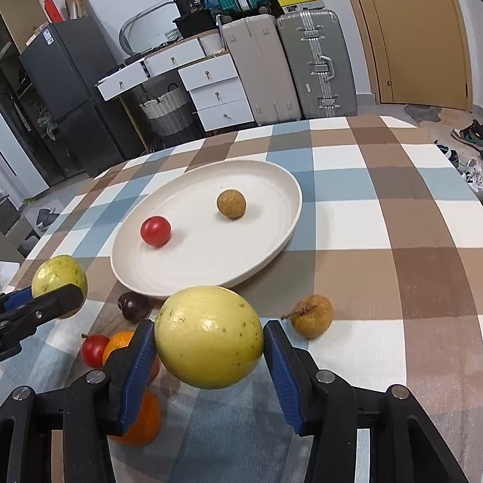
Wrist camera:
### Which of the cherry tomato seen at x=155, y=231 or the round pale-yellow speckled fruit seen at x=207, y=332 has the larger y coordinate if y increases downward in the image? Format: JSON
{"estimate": "the round pale-yellow speckled fruit"}

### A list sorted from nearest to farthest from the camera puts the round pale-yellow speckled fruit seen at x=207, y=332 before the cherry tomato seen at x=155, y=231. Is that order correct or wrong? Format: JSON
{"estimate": "correct"}

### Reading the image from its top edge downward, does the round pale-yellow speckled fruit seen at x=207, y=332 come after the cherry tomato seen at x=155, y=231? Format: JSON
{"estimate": "yes"}

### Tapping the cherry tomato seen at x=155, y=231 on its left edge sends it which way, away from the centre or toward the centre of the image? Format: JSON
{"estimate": "toward the centre"}

